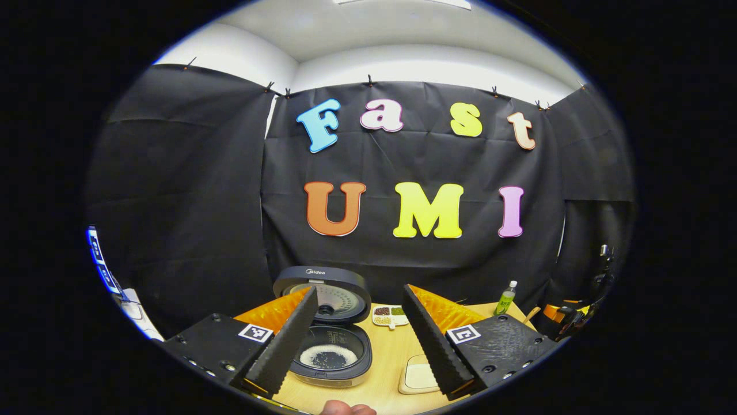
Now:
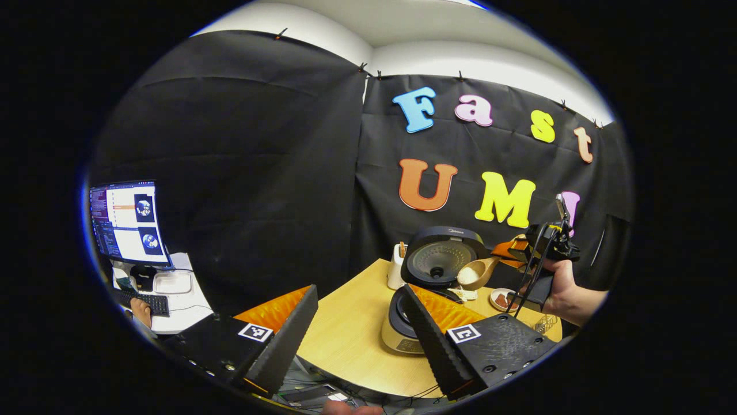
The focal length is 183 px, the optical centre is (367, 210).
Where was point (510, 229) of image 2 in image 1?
[439, 241]
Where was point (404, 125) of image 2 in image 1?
[307, 145]
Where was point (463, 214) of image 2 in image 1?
[379, 233]
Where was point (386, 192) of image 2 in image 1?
[294, 221]
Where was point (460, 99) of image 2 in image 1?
[367, 106]
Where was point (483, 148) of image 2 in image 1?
[393, 157]
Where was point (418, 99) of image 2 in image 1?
[322, 114]
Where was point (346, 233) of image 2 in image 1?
[266, 266]
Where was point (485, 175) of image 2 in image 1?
[398, 187]
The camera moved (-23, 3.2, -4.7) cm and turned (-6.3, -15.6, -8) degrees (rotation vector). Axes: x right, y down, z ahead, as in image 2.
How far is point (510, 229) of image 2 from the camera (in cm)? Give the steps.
Match in image 1: (439, 241)
Lens distortion: too large to triangulate
Depth ~ 76.2 cm
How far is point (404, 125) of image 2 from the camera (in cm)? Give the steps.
Match in image 1: (307, 145)
Lens distortion: too large to triangulate
Depth ~ 96.1 cm
